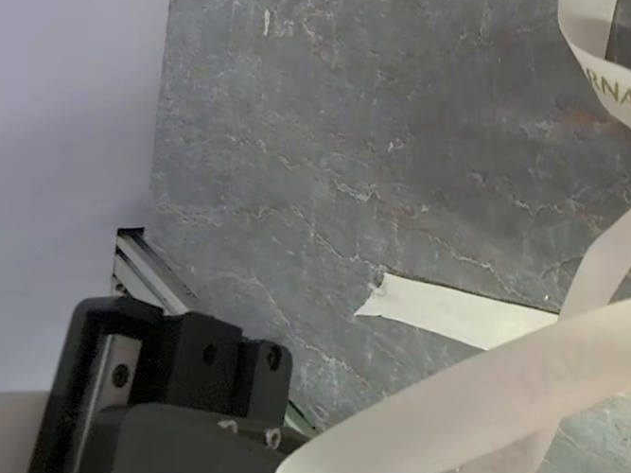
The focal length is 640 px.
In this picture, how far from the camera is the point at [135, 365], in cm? about 20.9cm
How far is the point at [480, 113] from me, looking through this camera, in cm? about 31.4cm
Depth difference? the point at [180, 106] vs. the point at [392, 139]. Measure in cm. about 23.3cm
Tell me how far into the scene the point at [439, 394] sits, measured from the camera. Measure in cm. about 15.8cm
